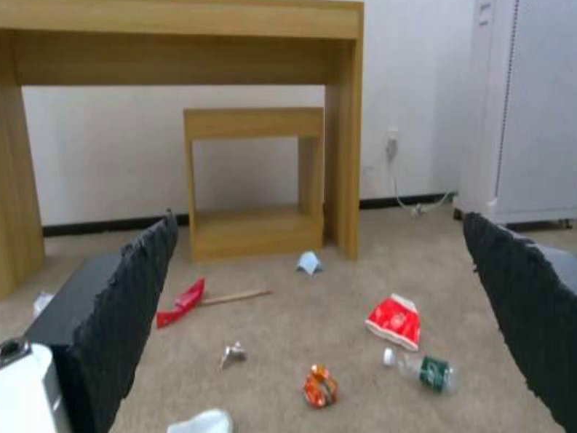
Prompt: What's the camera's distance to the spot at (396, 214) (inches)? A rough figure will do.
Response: 82in.

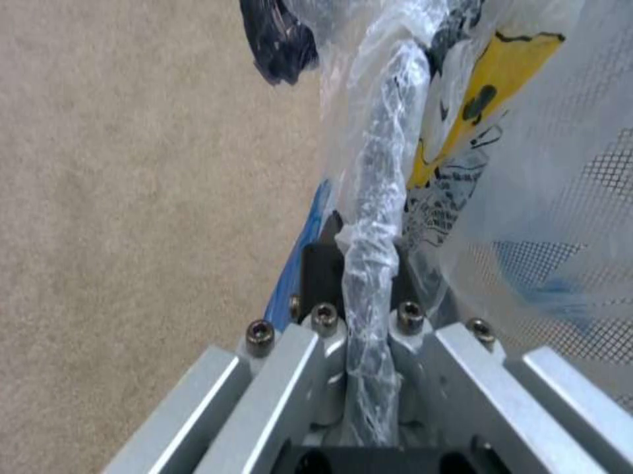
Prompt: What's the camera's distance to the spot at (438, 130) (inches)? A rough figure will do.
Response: 5in.

